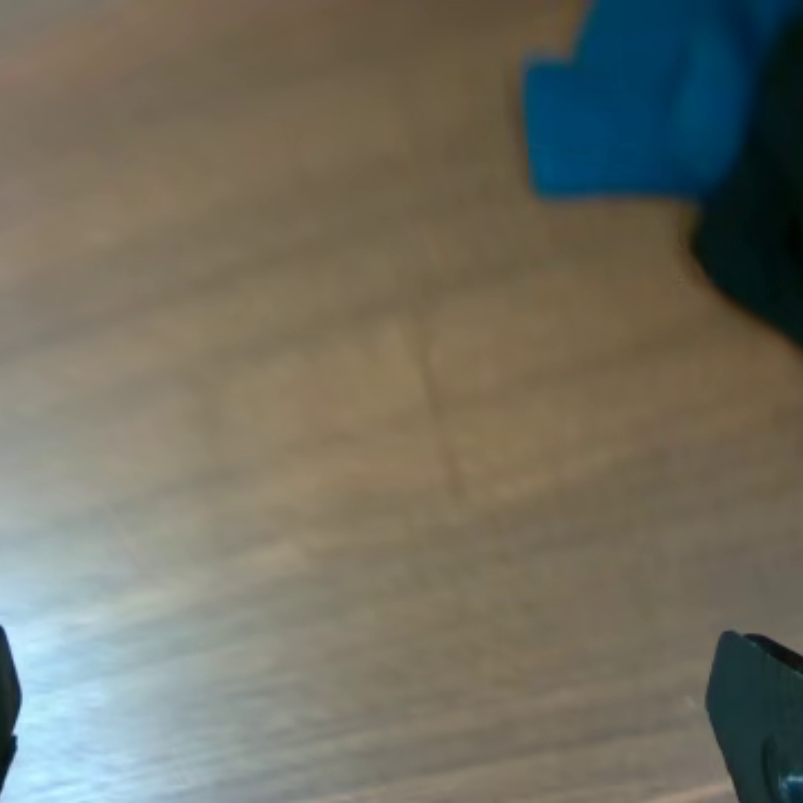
What is the forward (approach-axis) distance from the jaw tips to the blue fabric at (636, 108)?
(A) 304 millimeters
(B) 149 millimeters
(C) 73 millimeters

A

Before grasping the blue fabric at (636, 108), does the gripper need to go left?
(A) No
(B) Yes

A

